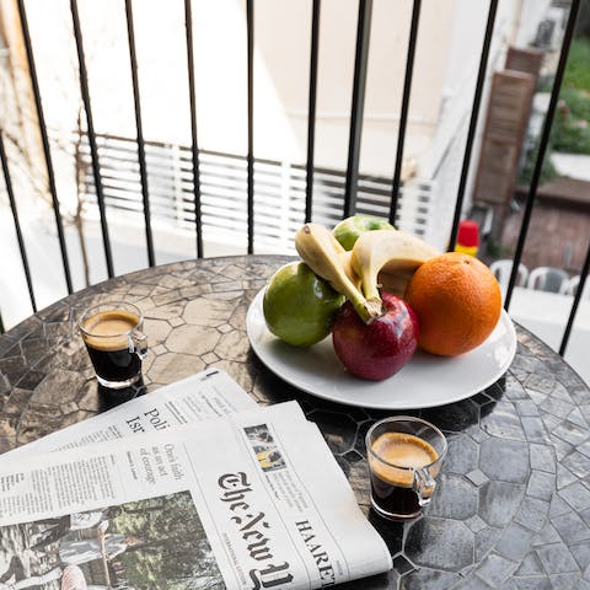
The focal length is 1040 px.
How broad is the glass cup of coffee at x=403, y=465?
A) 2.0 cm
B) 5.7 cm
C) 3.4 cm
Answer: B)
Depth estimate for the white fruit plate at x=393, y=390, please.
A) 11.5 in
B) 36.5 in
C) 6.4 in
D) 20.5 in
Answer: B)
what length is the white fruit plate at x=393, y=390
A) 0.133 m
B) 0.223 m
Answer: B)
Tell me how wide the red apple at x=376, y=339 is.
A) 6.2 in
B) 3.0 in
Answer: B)
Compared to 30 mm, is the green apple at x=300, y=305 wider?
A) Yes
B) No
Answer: A)
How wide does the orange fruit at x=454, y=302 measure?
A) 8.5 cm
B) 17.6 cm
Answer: A)
